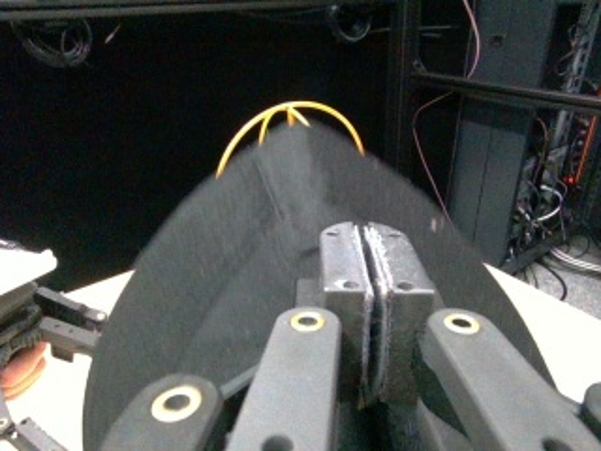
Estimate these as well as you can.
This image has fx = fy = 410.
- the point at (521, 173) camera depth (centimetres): 132
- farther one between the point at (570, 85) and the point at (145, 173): point at (570, 85)
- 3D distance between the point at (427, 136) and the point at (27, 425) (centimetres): 149
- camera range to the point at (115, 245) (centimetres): 123
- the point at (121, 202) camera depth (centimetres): 119
